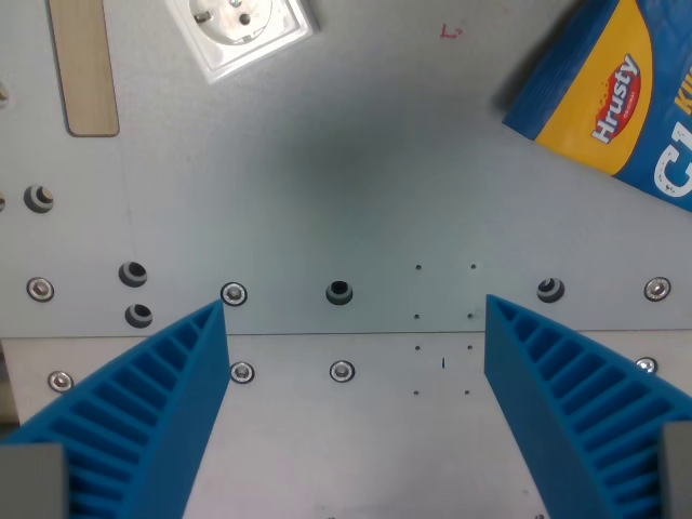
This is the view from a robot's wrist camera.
Does the spot at pixel [21, 242] lie farther from the camera than the blue packet? Yes or no? Answer: yes
Find the depth of the grey counter at [347, 172]. Answer: ~36.3 centimetres
